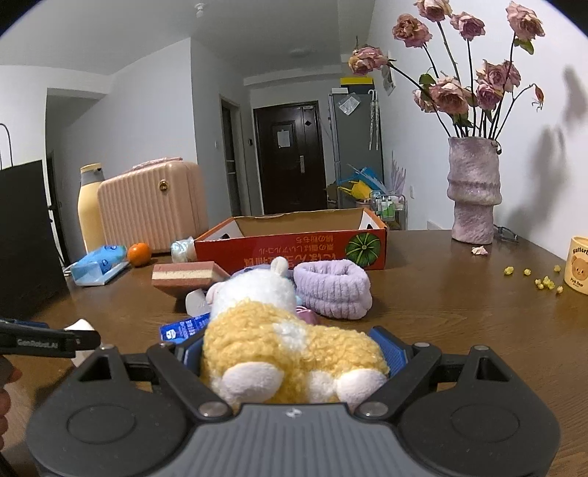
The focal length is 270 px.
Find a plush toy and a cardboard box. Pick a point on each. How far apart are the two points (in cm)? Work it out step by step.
Plush toy: at (260, 353), depth ≈ 9.3 cm
Cardboard box: at (354, 234), depth ≈ 42.3 cm
Difference across the image ≈ 13.2 cm
Depth difference = 42.3 − 9.3 = 33.0 cm
Total distance = √(difference across the image² + depth difference²) = √(13.2² + 33.0²) = 35.5 cm
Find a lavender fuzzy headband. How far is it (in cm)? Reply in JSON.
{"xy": [333, 288], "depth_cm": 29.7}
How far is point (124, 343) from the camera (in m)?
0.290
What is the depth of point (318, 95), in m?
4.128
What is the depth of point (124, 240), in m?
0.654
